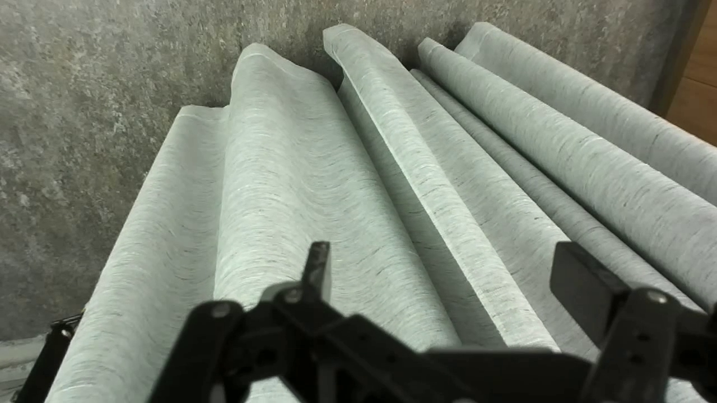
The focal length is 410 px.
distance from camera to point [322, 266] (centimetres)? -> 13.6 cm or so.
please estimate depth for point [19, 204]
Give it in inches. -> The depth is 49.1 in.
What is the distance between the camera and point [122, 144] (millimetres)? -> I'd estimate 1218 mm.
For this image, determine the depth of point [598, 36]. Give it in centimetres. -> It's roughly 137.1 cm from the lens.
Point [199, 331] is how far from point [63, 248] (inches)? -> That's roughly 61.9 in.
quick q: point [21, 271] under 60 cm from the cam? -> nope
